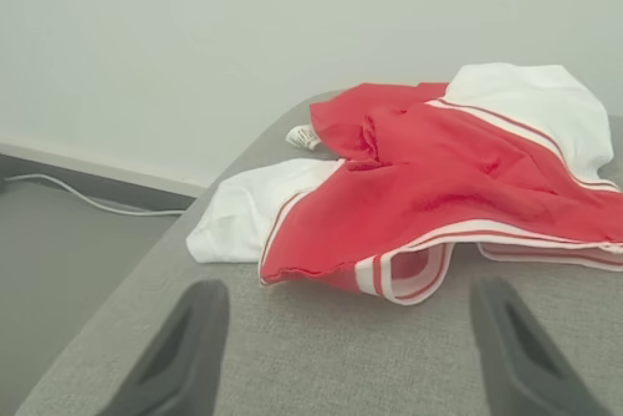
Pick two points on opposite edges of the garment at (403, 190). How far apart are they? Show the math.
Real size ≈ 26.8 cm
Opposite edges: (201, 222), (611, 158)
Apparent size = √((611 − 201)² + (222 − 158)²) = 415 px
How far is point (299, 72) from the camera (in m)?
0.82
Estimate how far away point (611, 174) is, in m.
0.42
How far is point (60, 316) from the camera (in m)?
0.85
